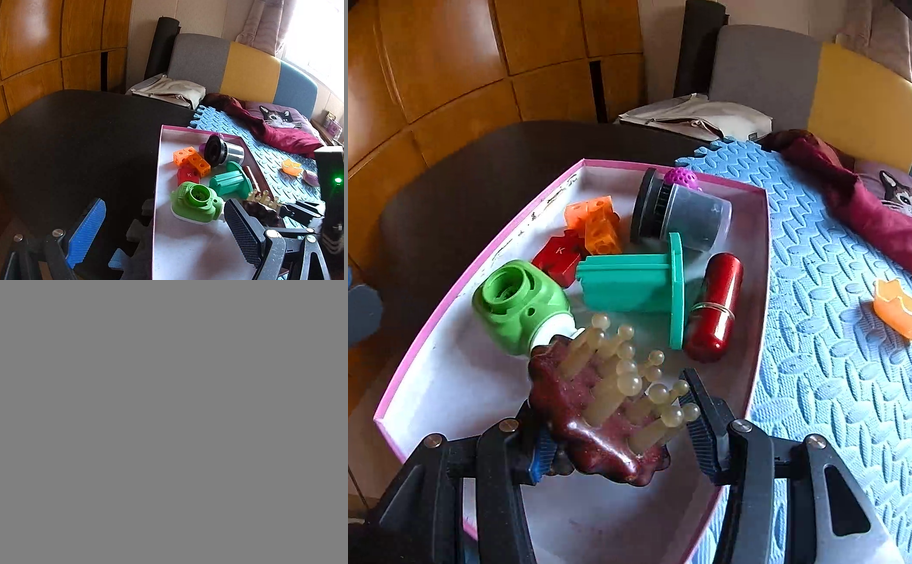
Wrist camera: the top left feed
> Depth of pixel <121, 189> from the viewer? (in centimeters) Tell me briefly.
23.1cm or so.
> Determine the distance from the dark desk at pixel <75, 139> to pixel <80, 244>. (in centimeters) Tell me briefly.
roughly 32.2cm
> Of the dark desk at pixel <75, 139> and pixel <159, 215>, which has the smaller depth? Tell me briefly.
Pixel <159, 215>.
